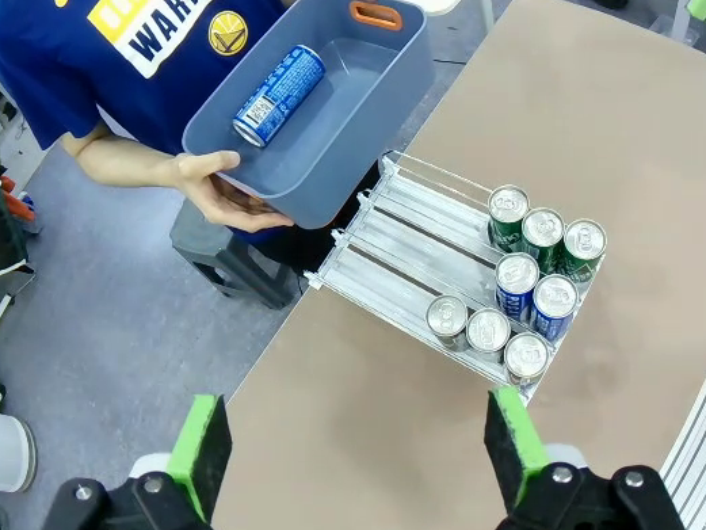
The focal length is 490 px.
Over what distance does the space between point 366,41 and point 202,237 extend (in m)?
1.052

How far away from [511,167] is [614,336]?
1.018 ft

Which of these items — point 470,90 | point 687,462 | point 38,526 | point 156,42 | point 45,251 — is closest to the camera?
point 156,42

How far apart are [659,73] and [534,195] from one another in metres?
0.361

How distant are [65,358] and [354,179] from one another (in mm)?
2108

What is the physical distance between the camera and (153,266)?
206.1cm

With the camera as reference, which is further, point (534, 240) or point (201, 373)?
point (201, 373)

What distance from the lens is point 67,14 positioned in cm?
46.4

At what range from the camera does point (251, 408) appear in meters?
0.736

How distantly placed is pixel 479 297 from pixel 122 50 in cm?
58.8

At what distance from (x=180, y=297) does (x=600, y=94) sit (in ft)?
5.664

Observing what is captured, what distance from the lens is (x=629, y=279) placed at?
0.627 meters

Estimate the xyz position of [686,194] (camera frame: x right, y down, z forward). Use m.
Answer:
(0.521, -0.106, 0.635)

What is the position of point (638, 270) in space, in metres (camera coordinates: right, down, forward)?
(0.414, 0.011, 0.626)

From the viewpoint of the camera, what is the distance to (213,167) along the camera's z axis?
19.53 inches

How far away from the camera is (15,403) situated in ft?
6.650

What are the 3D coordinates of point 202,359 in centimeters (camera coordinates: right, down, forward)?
(-58.3, 37.0, 181.6)

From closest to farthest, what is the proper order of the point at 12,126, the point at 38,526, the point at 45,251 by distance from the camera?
the point at 38,526 < the point at 45,251 < the point at 12,126

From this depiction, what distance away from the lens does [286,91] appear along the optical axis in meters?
0.565

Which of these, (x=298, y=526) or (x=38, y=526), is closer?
(x=298, y=526)

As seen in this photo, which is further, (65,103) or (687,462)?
(687,462)

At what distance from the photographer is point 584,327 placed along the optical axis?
24.64 inches

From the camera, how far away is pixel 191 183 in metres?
0.518
